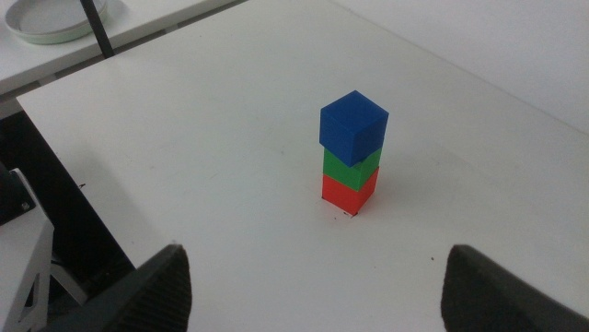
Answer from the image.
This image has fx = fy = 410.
the dark pole at x=97, y=27 farther than the spot at pixel x=354, y=207 by - 20.0 centimeters
the white dish at x=55, y=18 farther than the spot at pixel x=87, y=188 by - 26.0 centimeters
the spot at pixel x=317, y=138 farther than the spot at pixel x=350, y=256 by - 12.6 centimeters
